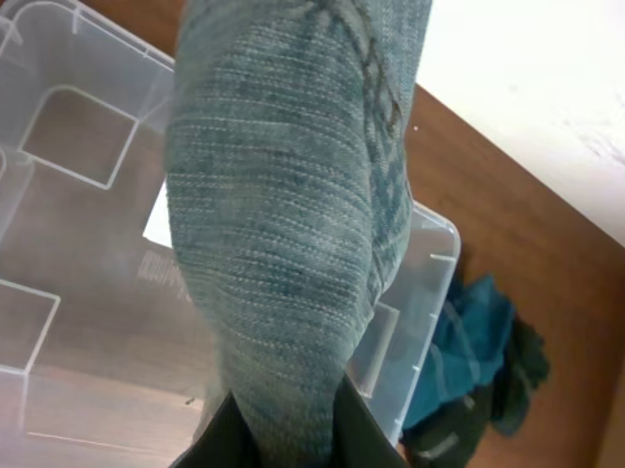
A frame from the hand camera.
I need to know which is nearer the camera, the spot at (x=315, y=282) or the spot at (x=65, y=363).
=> spot at (x=315, y=282)
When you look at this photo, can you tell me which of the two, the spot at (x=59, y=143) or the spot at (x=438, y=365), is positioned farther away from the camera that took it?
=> spot at (x=438, y=365)
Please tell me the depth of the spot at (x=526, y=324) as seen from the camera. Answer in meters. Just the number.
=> 0.631
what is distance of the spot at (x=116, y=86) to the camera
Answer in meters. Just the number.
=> 0.369
